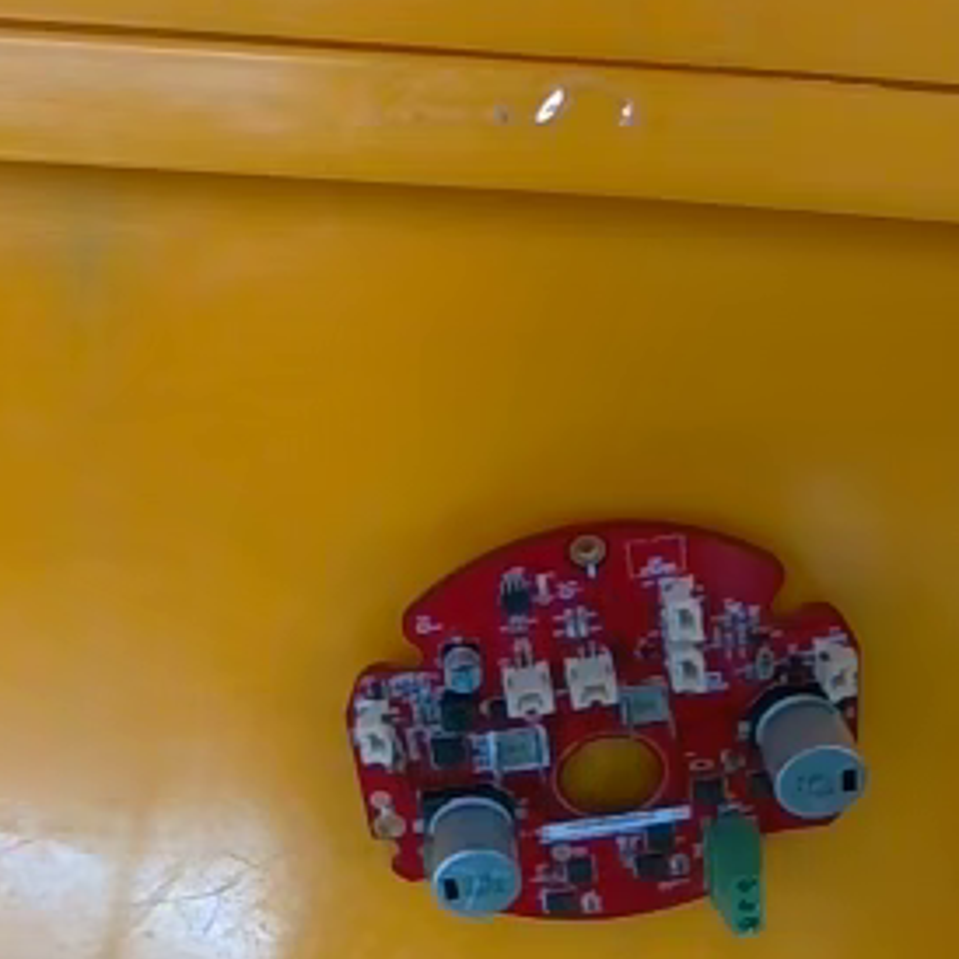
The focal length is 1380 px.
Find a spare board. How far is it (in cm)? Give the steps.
Pixel: (607, 722)
Edge pixels: (347, 712), (854, 732)
Size in the image = sqrt((854 - 347)^2 + (732 - 712)^2) = 507 px
Physical size: about 8.8 cm
Depth = focal length * physical size / size in the image = 1380 * 8.8 / 507 = 24.0 cm
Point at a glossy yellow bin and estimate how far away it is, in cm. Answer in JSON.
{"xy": [442, 8], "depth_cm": 15.7}
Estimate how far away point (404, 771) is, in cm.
25.3
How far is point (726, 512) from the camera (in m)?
0.247
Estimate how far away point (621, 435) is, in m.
0.242
